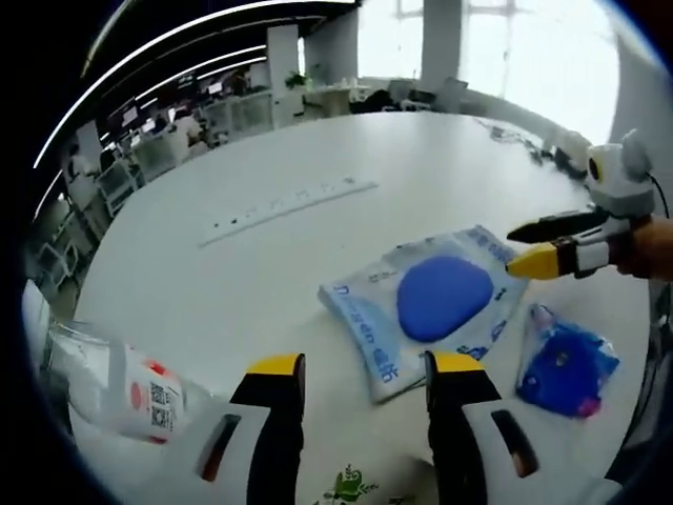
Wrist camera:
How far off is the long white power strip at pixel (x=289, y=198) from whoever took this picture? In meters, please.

approximately 0.334 m

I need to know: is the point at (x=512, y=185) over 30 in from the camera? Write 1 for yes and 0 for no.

0

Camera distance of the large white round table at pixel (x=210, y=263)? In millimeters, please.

approximately 244 mm

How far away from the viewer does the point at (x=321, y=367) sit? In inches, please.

approximately 6.5 in

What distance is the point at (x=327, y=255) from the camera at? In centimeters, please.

approximately 24.9 cm

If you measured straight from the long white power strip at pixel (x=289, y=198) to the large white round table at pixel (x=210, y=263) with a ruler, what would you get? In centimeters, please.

approximately 16.0 cm

